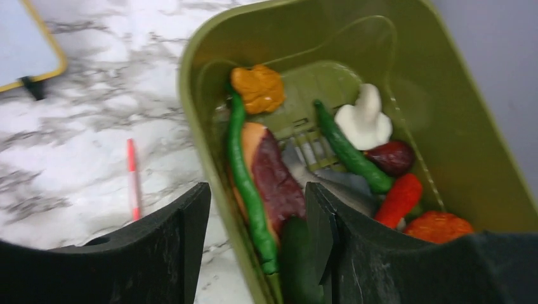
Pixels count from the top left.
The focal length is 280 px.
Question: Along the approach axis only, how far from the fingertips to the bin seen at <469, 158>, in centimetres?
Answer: approx. 10.5 centimetres

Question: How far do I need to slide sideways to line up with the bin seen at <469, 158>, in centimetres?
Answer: right 22.8 centimetres

